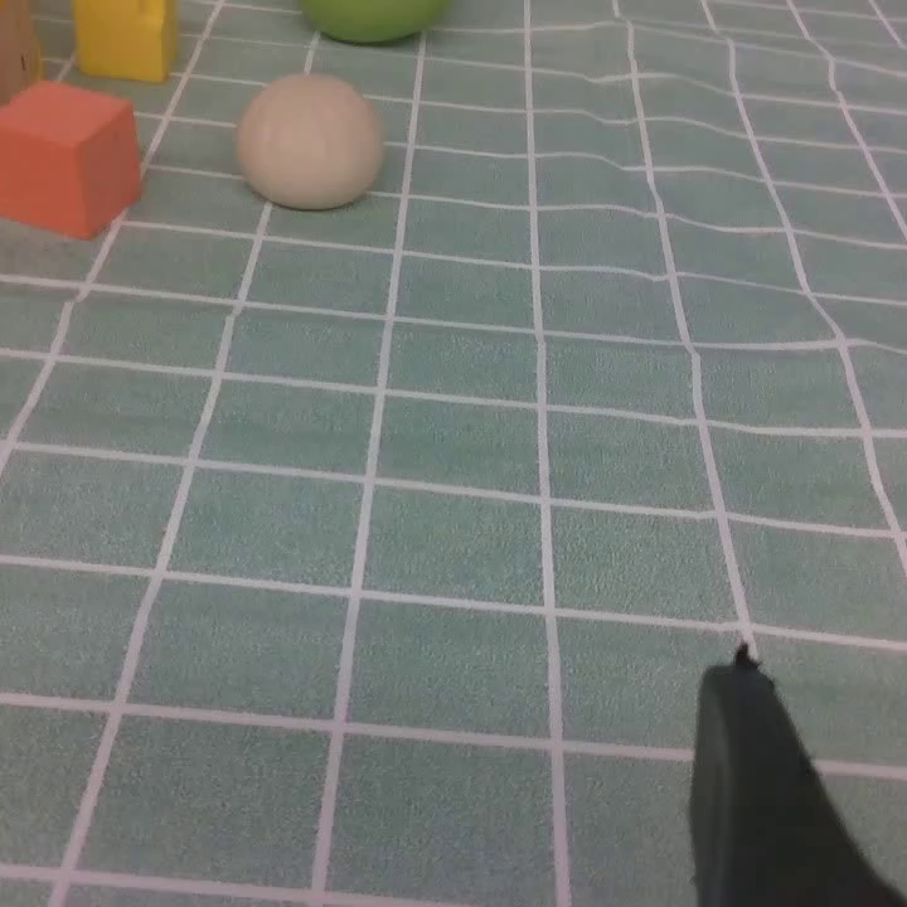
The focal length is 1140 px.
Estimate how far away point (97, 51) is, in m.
0.486
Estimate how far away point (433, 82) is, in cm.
49.8
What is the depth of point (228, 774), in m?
0.240
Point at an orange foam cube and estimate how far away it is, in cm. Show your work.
Pixel: (63, 155)
Edge pixels: (61, 82), (61, 234)
Size in the image = 234 - 82 = 152 px
Real size ≈ 5.5 cm
Distance from the camera = focal length · real size / size in the image = 1140 · 5.5 / 152 = 41.2 cm
